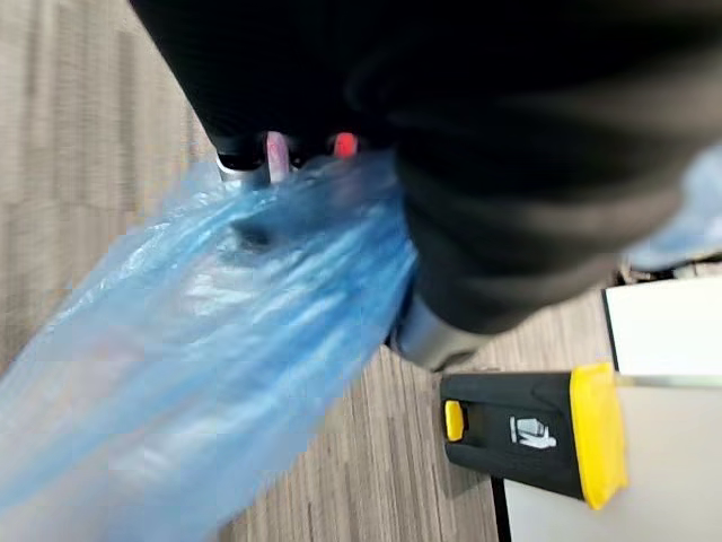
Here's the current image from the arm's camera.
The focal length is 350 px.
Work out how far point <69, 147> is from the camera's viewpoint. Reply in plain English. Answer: It's roughly 20.1 inches from the lens.
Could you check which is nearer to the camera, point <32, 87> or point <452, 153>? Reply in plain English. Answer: Point <452, 153>.
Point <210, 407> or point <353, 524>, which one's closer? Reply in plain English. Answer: Should be point <210, 407>.
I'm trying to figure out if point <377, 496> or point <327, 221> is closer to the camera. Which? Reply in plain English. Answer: Closer: point <327, 221>
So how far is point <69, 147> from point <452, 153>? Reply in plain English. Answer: I'd say 26.0 inches.
